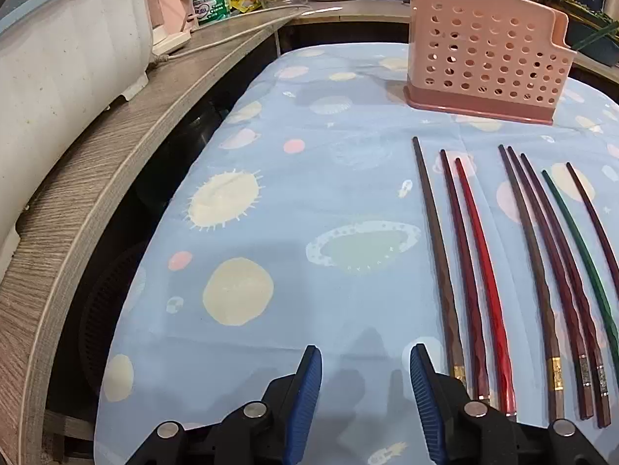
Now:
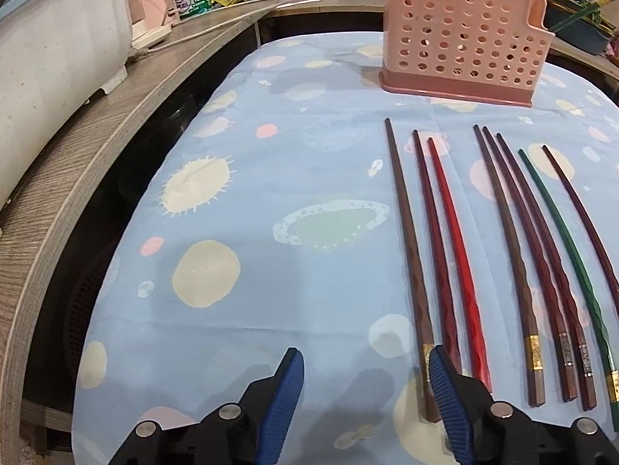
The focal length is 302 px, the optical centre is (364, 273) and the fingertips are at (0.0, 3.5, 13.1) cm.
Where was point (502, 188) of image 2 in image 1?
[527, 210]
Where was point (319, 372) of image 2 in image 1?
[351, 390]
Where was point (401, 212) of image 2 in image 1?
[431, 234]
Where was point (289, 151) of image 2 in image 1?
[317, 168]
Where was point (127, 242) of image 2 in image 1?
[153, 255]
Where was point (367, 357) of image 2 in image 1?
[399, 380]
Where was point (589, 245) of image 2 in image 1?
[606, 266]
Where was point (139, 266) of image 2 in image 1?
[166, 281]
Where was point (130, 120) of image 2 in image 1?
[155, 130]
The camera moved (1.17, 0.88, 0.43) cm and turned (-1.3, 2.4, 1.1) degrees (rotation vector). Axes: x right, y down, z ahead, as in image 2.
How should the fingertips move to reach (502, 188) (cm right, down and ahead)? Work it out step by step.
Match in image 1: (527, 210)
Lens distortion: too large to triangulate
Estimated depth ≈ 20.9 cm
Right of the camera ≈ 10.6 cm
Down from the camera ≈ -6.5 cm
Offset = (right, down, depth) - fingertips = (10.6, -6.5, 20.9) - (0.0, 3.5, 13.1) = (10.6, -10.0, 7.8) cm
Would closing now pinch that exact spot? no
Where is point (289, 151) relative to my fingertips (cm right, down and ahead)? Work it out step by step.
Match in image 1: (317, 168)
Lens distortion: too large to triangulate
Estimated depth ≈ 22.4 cm
Right of the camera ≈ -6.1 cm
Down from the camera ≈ -9.7 cm
Offset = (right, down, depth) - fingertips = (-6.1, -9.7, 22.4) - (0.0, 3.5, 13.1) = (-6.1, -13.2, 9.3) cm
Would closing now pinch that exact spot? no
